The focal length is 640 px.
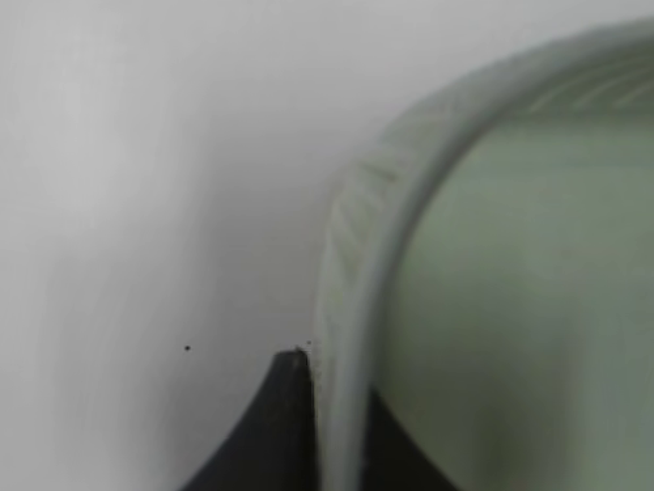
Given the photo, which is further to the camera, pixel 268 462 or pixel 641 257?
pixel 641 257

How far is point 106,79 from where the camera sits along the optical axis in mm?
201

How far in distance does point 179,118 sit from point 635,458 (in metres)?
0.177

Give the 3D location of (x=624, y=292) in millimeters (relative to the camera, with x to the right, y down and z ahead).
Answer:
(88, 14, 194)

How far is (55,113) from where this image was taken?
201mm

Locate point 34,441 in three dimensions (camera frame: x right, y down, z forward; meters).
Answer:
(-0.100, 0.067, 0.220)

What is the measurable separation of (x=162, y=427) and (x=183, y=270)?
57mm

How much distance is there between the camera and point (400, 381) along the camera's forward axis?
0.621 feet

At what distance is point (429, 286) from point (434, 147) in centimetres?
4.4

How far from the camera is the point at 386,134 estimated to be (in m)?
0.217

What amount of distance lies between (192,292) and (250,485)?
0.147 metres

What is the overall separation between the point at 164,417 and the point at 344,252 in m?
0.087

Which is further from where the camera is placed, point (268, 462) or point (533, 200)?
point (533, 200)

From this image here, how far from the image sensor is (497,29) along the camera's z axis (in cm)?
21.7

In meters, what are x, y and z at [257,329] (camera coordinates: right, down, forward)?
(-0.025, 0.029, 0.224)

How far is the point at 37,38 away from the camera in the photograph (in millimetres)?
196

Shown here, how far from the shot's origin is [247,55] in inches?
8.13

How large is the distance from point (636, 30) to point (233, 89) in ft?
0.447

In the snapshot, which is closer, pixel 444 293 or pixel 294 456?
pixel 294 456

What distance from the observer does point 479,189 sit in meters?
0.187

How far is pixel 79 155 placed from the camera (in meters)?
0.204
